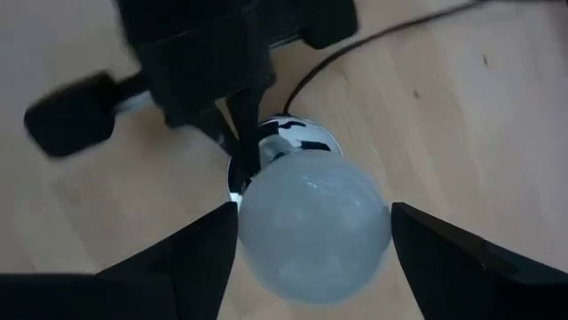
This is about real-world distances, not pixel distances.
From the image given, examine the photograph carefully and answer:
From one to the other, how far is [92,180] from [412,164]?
0.275 m

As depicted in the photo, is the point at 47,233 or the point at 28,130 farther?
the point at 47,233

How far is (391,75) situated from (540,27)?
5.59 inches

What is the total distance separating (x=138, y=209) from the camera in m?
0.241

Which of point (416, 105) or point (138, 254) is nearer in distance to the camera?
point (138, 254)

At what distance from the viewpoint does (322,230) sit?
0.105 meters

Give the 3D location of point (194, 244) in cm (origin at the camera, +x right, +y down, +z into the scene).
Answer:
(-2.3, 2.0, 7.2)

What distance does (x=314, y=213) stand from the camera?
0.346 ft

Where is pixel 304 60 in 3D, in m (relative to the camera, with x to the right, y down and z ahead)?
(0.016, -0.086, 0.245)

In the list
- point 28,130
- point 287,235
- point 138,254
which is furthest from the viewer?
point 28,130

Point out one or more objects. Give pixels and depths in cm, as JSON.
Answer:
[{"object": "lightbulb", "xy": [312, 225], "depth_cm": 10.5}]

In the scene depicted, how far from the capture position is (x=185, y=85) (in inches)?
4.59

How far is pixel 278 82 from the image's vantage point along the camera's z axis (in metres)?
0.245

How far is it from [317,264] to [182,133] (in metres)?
0.176

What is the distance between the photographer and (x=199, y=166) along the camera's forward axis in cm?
24.3

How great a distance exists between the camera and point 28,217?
235 millimetres

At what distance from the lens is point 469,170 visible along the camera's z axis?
26.5cm

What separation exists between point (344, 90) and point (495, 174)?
16.3 cm
